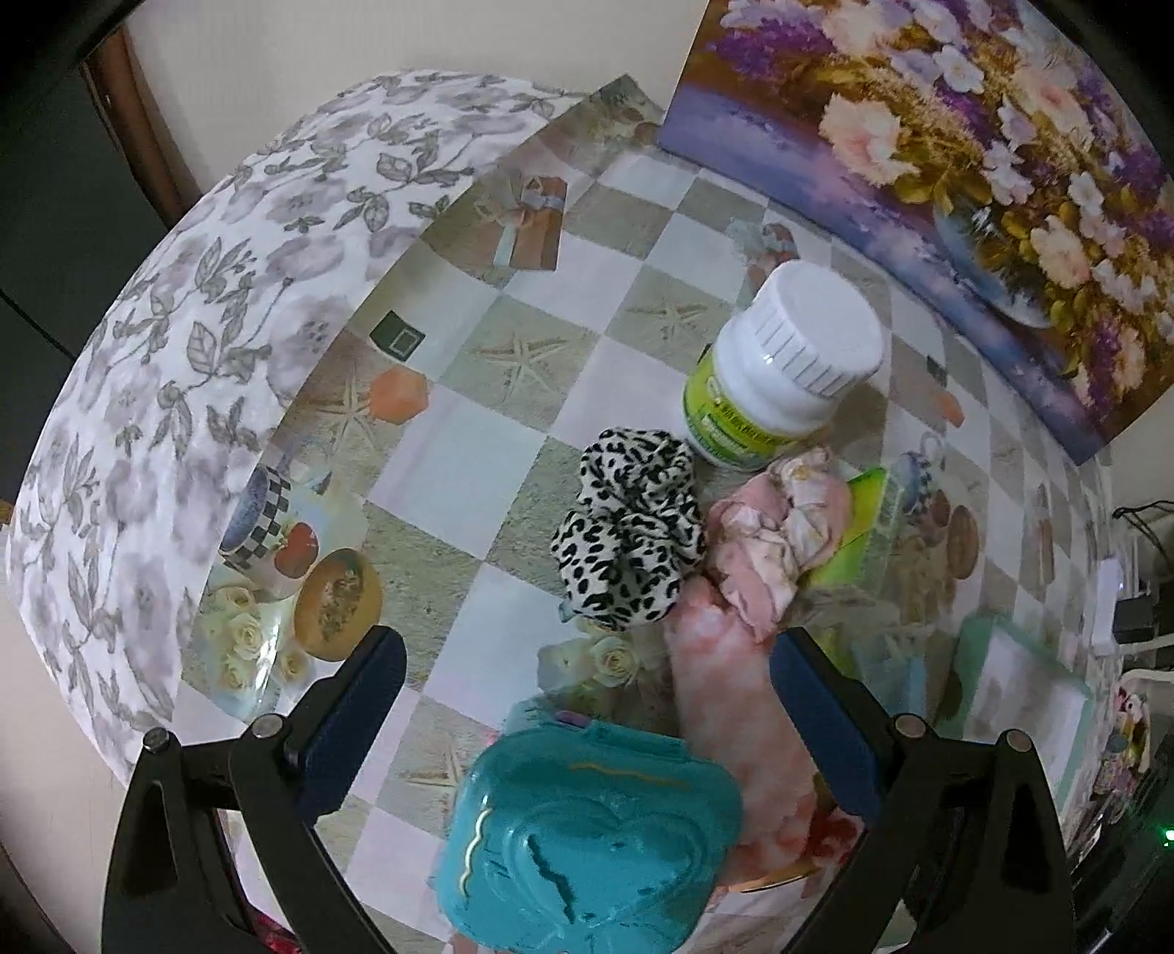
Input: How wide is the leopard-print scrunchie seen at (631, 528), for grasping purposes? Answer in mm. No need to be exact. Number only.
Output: 58
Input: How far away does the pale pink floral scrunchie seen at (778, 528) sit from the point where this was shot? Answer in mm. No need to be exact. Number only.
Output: 182
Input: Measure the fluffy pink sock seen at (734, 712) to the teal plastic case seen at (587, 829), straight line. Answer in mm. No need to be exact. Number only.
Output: 79
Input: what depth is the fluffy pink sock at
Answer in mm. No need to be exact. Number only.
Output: 151
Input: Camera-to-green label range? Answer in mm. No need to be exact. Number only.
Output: 174
